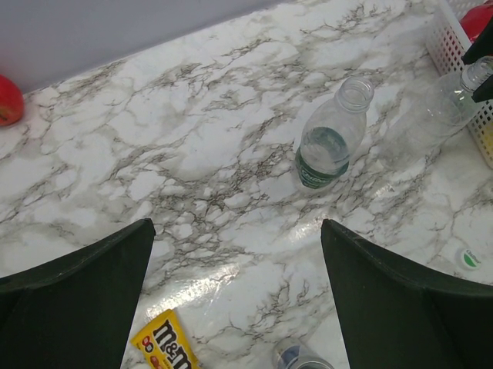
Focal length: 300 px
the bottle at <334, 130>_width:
0.06 m
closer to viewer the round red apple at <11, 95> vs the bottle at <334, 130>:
the bottle
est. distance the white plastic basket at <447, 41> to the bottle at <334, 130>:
0.36 m
